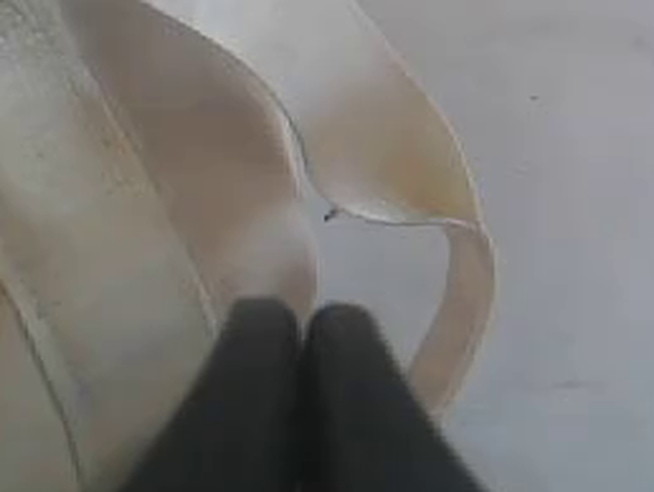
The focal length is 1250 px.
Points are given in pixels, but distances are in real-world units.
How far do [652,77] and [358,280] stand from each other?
12.1cm

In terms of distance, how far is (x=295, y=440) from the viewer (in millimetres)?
98

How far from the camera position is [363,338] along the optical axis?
0.111 m

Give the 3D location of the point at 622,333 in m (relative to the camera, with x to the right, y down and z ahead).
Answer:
(0.072, 0.021, 0.314)

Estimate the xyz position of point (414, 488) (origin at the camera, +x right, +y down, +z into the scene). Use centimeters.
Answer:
(0.6, 1.6, 8.8)

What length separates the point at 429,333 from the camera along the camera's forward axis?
30.7 cm

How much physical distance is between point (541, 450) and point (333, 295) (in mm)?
65

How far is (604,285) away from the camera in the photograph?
1.067ft

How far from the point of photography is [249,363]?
0.338 ft

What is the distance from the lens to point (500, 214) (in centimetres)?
34.5

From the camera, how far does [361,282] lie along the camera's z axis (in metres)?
0.328

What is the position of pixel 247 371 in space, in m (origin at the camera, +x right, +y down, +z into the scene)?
(-0.006, 0.010, 0.102)

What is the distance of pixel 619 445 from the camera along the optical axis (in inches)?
11.50

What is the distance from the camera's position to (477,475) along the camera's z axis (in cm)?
28.9
